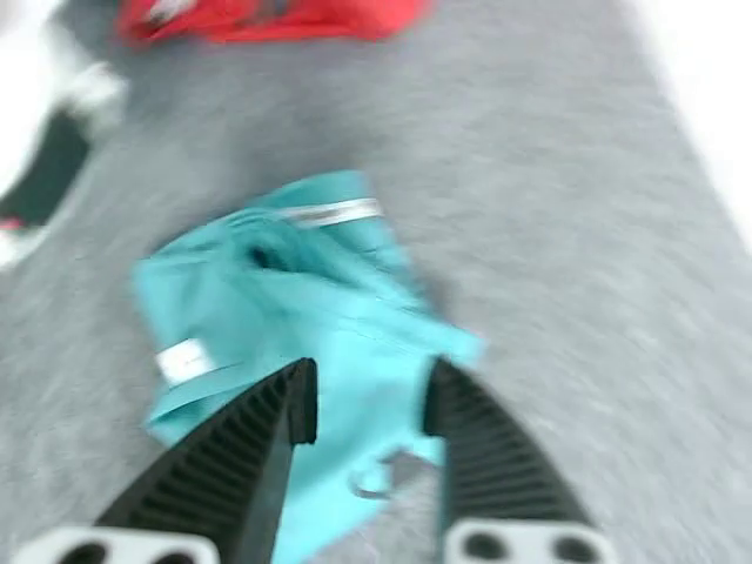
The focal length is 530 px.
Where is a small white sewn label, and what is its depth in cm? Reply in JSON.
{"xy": [182, 358], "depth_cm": 25.2}
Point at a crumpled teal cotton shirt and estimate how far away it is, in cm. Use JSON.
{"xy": [294, 269], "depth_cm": 26.5}
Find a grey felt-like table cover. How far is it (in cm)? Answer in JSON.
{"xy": [565, 234], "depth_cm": 35.9}
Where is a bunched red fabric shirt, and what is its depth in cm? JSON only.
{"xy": [269, 18], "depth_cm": 32.6}
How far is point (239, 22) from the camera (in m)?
0.324
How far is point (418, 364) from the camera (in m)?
0.276
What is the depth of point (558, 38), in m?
0.415
